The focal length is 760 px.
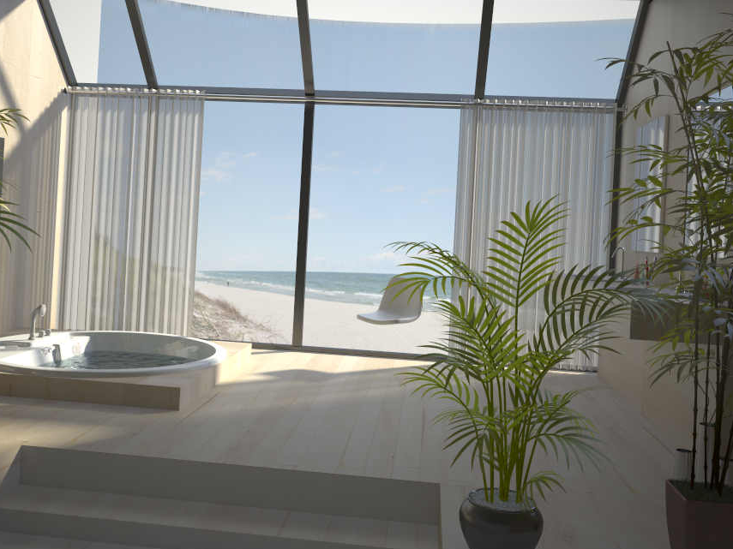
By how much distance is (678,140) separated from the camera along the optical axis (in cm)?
457

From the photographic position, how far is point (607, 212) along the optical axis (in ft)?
19.4

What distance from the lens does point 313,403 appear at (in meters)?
4.47

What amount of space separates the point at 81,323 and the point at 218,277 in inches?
384

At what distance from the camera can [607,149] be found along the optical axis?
19.4 ft

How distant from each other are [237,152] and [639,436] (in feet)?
42.6

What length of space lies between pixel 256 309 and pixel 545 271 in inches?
436

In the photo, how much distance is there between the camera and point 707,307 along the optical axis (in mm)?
2237

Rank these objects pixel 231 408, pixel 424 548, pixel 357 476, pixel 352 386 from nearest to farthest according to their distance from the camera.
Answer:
pixel 424 548 → pixel 357 476 → pixel 231 408 → pixel 352 386

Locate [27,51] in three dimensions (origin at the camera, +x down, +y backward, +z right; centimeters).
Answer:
(-169, -558, -258)

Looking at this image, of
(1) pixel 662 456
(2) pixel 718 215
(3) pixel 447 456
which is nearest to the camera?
(2) pixel 718 215

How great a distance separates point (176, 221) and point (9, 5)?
6.64ft

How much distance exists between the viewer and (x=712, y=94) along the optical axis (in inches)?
159

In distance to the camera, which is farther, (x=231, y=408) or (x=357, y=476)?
(x=231, y=408)

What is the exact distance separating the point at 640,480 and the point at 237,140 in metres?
13.7

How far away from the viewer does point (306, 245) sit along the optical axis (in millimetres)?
6230

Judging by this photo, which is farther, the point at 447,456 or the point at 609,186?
the point at 609,186

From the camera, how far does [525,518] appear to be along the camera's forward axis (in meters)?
2.36

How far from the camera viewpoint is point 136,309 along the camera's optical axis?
630 centimetres

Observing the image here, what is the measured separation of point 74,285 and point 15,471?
3.19 metres

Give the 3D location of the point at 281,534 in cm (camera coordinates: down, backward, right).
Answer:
(101, -301, -33)

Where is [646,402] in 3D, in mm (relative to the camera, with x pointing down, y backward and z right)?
(750, -4587, 1644)

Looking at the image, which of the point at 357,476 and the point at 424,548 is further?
the point at 357,476
